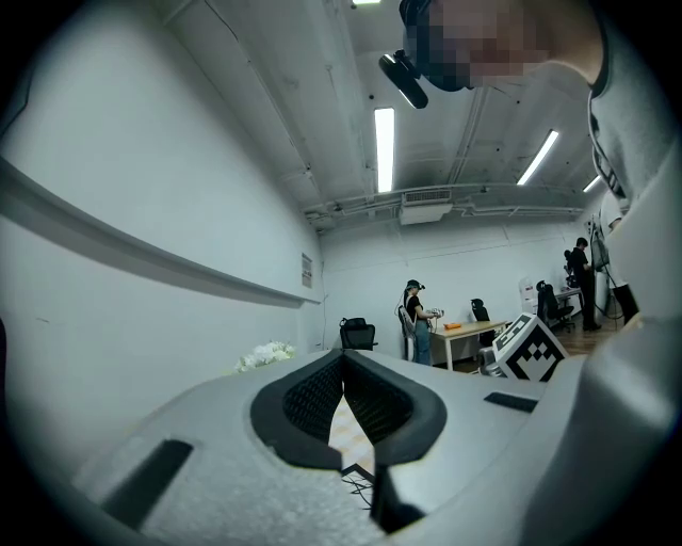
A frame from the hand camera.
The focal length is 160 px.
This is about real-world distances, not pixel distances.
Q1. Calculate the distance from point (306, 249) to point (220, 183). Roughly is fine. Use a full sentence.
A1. As the crow flies, point (306, 249) to point (220, 183) is 1.8 m.

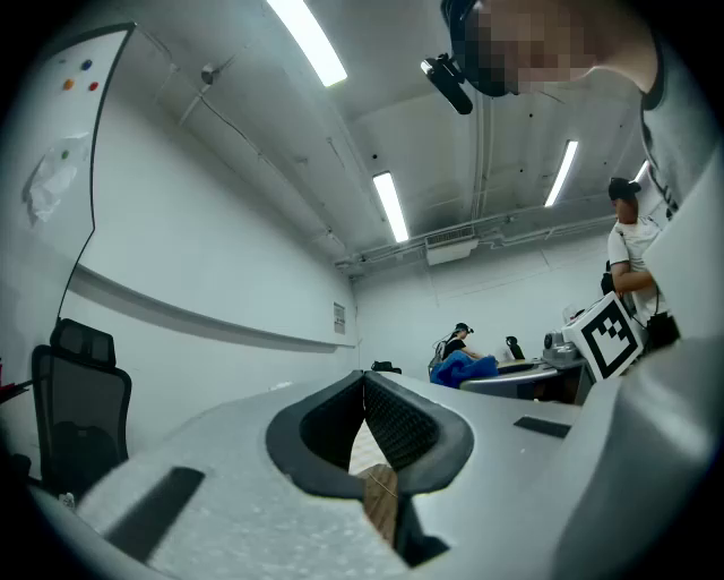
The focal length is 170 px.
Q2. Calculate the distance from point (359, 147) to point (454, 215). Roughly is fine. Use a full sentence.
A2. As the crow flies, point (359, 147) to point (454, 215) is 2.1 m.

